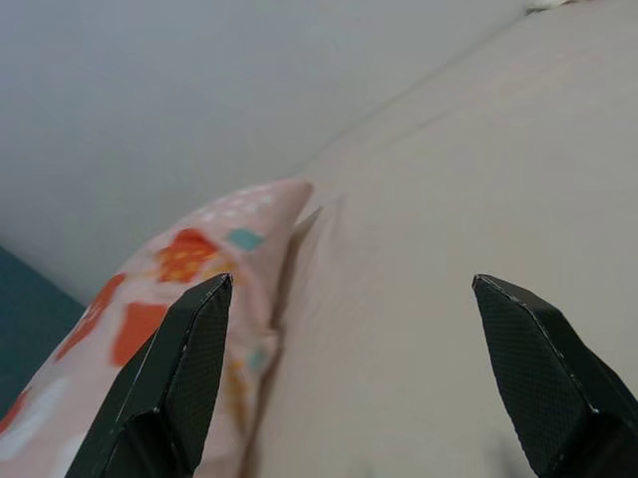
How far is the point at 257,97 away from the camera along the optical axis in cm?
86.1

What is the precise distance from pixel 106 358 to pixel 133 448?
0.28 meters

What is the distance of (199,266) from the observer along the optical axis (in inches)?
14.89

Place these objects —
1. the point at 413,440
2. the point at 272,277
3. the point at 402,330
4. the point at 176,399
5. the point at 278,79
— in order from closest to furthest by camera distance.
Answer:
the point at 176,399 → the point at 413,440 → the point at 402,330 → the point at 272,277 → the point at 278,79

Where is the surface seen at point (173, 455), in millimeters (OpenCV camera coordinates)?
(-27, 40, 72)

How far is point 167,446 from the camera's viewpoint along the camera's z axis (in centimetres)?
7.0

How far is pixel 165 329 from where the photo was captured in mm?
82

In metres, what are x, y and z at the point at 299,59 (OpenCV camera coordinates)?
(-0.042, -0.372, 0.839)

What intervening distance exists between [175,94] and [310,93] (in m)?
0.29

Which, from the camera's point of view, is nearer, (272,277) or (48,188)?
(272,277)

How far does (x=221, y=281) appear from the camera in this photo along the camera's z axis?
0.11 meters

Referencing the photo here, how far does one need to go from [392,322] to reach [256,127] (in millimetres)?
662

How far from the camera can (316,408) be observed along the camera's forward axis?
0.31 metres

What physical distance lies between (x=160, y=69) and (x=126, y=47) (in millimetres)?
79

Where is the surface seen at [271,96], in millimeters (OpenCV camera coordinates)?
(-104, -301, 862)

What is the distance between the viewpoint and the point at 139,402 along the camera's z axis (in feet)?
0.22

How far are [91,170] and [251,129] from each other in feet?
1.22

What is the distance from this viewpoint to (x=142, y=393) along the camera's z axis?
0.07 m

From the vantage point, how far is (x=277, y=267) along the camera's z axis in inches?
17.59

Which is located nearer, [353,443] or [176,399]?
[176,399]

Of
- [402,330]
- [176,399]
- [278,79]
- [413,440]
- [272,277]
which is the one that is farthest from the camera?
[278,79]

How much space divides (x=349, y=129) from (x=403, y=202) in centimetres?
45.9

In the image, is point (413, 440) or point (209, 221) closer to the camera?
point (413, 440)
